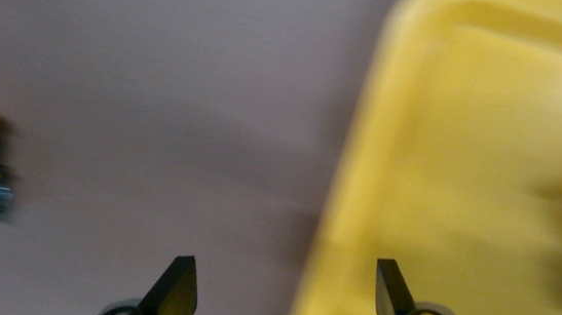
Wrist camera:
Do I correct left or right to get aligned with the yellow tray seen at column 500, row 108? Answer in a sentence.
The lateral correction needed for the yellow tray seen at column 500, row 108 is to the right.
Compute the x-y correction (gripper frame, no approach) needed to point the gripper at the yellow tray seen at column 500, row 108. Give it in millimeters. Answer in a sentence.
In the tool frame, pointing the fingers straight at the yellow tray seen at column 500, row 108 calls for a shift of 111 mm right and 65 mm up.
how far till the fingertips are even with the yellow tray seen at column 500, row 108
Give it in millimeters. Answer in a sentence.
Depth-wise, along the approach, the yellow tray seen at column 500, row 108 lies in front of the fingers by 56 mm.
